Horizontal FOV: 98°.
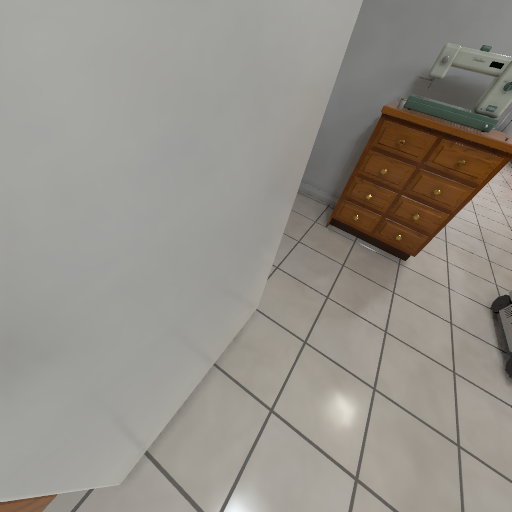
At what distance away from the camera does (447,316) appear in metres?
1.227

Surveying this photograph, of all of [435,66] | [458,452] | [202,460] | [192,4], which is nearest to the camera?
[192,4]

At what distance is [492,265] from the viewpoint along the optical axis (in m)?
1.668

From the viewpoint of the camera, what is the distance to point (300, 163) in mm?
491

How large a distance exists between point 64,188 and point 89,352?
17.6cm

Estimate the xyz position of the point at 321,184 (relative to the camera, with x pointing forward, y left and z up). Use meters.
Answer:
(1.839, -0.547, 0.597)

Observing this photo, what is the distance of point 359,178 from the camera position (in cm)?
131.3

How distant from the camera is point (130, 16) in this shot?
121 millimetres

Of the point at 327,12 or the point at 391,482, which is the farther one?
the point at 391,482

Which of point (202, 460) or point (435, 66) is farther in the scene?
point (435, 66)

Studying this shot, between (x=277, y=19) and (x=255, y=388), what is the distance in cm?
93.5

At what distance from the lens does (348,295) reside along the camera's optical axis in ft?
3.957

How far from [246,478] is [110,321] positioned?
72.6 centimetres

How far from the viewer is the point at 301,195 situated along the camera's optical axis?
75.04 inches

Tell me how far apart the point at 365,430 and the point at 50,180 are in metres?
1.061

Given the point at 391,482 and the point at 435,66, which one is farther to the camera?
the point at 435,66

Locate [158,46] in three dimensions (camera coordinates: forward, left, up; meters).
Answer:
(0.140, 0.062, 0.133)

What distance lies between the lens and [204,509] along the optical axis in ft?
1.936

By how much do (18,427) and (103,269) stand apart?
0.165m

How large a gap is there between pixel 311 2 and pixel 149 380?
579mm

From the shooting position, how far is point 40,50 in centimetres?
10.1

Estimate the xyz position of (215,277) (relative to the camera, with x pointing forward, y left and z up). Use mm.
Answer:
(408, 75, -40)

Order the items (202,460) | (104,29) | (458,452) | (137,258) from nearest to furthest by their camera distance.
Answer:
(104,29) < (137,258) < (202,460) < (458,452)
